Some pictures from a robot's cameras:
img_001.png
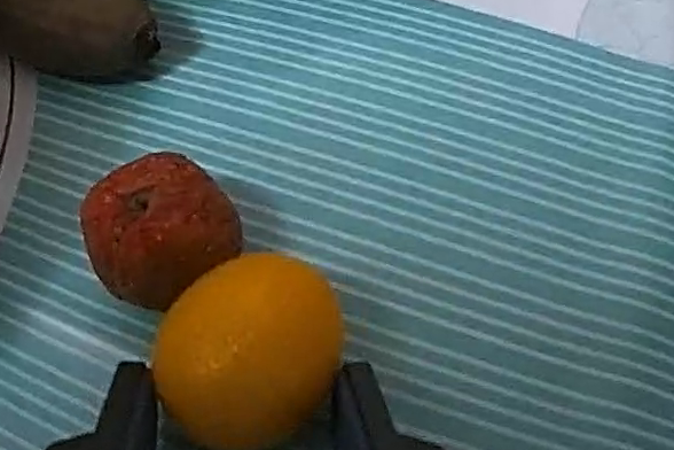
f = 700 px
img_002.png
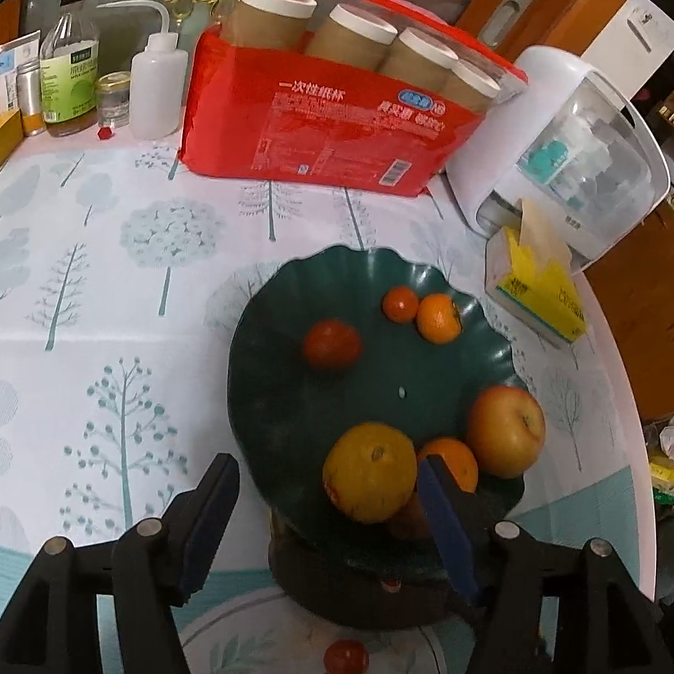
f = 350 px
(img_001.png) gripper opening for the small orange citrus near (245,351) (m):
0.035
